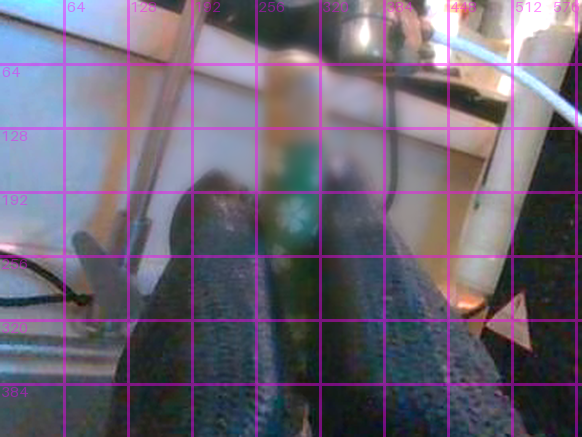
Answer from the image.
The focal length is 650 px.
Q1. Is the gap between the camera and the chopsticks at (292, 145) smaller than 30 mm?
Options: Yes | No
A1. No

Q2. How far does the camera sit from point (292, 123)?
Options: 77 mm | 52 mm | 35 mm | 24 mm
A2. 77 mm

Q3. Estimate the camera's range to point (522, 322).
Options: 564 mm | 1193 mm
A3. 564 mm

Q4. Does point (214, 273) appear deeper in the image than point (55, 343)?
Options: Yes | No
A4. No

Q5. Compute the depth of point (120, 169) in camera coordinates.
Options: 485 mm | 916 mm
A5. 485 mm

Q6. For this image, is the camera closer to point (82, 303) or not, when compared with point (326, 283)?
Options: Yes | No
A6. No

